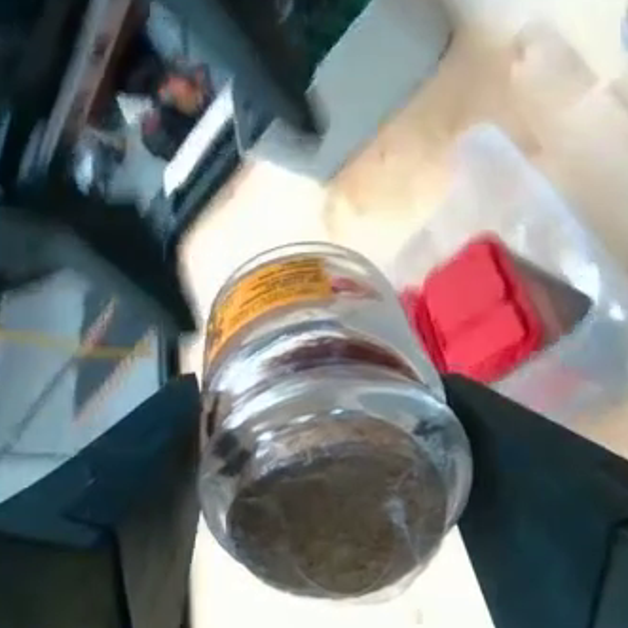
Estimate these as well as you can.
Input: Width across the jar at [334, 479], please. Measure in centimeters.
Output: ~3.5 centimeters
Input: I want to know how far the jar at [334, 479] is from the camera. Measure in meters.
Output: ~0.077 meters
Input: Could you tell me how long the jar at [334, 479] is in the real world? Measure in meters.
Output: ~0.060 meters
